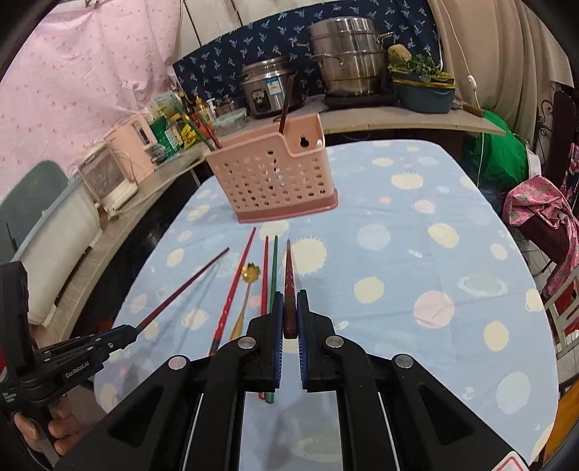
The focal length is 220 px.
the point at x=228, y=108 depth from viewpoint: 965 mm
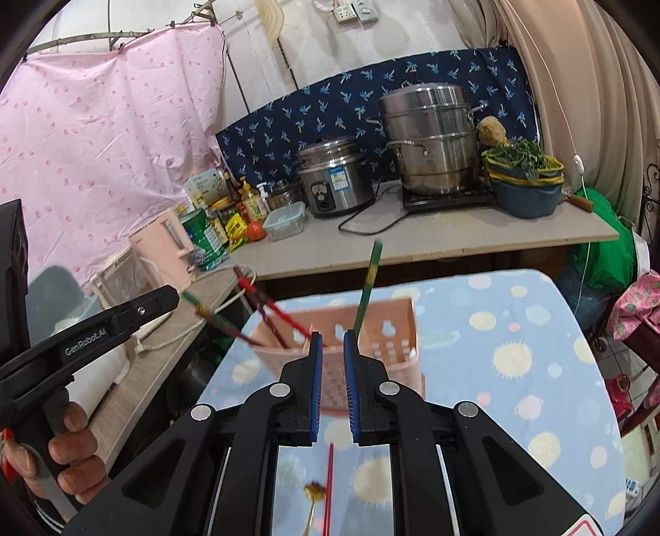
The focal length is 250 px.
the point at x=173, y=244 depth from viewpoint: 670 mm
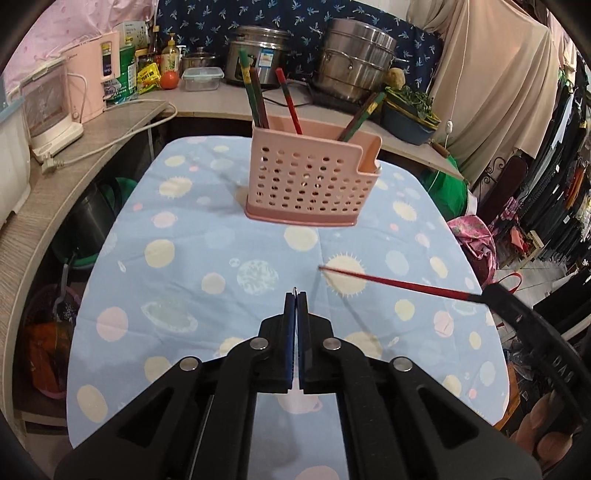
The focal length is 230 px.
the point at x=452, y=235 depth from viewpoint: 443 mm
